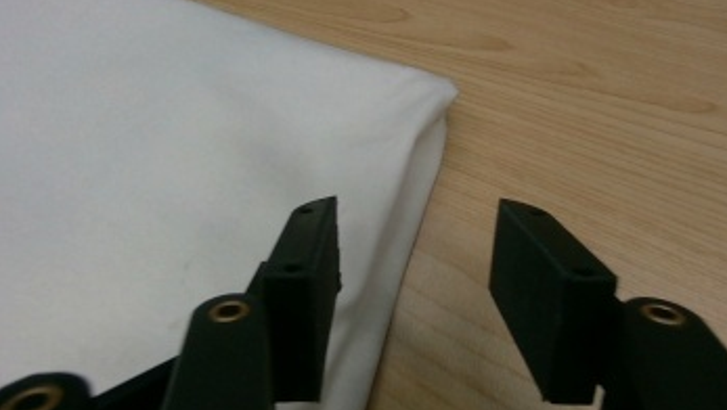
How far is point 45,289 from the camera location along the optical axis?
5.64 inches

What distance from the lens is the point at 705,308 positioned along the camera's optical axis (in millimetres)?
131

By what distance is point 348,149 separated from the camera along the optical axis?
0.166 metres

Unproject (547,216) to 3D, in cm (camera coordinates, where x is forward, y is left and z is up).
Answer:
(9.2, -3.8, -0.2)

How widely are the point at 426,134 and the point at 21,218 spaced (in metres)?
0.144

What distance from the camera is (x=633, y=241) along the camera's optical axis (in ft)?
0.475

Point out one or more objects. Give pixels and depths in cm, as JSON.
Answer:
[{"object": "cloth", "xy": [141, 174], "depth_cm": 16.6}]

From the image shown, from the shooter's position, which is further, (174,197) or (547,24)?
(547,24)

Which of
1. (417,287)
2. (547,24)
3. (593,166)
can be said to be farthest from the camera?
(547,24)

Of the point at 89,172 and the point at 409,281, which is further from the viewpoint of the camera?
the point at 89,172

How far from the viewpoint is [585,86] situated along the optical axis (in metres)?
0.184

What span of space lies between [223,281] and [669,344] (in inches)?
4.59

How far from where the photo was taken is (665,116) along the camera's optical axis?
17.3cm

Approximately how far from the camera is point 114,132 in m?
0.177

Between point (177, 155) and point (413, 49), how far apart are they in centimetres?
10.9

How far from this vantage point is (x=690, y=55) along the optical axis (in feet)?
0.629

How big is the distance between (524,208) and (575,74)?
0.121m

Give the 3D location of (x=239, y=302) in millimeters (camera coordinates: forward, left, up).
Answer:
(71, 19, -15)
